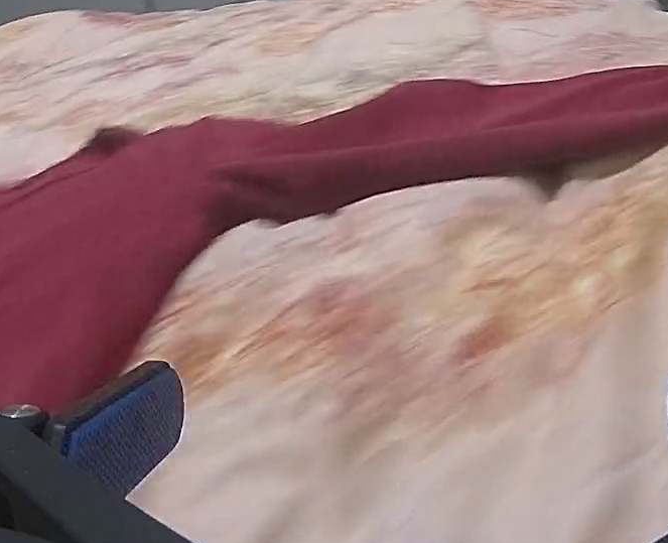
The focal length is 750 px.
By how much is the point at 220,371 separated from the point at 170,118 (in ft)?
1.46

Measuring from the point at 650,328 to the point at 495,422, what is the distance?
0.194 feet

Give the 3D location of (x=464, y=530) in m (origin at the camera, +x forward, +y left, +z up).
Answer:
(0.191, -0.033, -0.070)

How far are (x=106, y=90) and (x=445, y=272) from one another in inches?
30.80

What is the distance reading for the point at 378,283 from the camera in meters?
0.30

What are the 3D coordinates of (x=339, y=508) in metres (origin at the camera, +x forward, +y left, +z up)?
(0.207, 0.000, -0.067)

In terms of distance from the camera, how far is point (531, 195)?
35.1cm

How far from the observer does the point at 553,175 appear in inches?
14.34

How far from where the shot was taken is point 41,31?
5.337 ft

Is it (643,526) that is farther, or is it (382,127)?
(382,127)

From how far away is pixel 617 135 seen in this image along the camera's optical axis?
0.36 meters

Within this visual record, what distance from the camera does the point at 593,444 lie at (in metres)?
0.20

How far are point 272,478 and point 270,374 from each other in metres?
0.05

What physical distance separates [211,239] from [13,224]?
172mm

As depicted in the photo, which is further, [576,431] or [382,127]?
[382,127]

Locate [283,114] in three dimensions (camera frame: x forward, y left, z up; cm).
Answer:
(60.8, 4.2, 12.7)

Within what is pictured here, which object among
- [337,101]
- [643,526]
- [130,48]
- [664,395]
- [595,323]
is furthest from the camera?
[130,48]

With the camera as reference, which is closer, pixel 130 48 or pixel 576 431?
pixel 576 431

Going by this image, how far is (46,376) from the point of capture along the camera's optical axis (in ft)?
0.92

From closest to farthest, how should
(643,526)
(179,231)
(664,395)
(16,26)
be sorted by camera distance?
(643,526) < (664,395) < (179,231) < (16,26)

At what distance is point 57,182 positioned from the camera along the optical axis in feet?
1.71

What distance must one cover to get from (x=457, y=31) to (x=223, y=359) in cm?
50.0

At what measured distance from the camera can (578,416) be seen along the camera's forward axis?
0.21 m
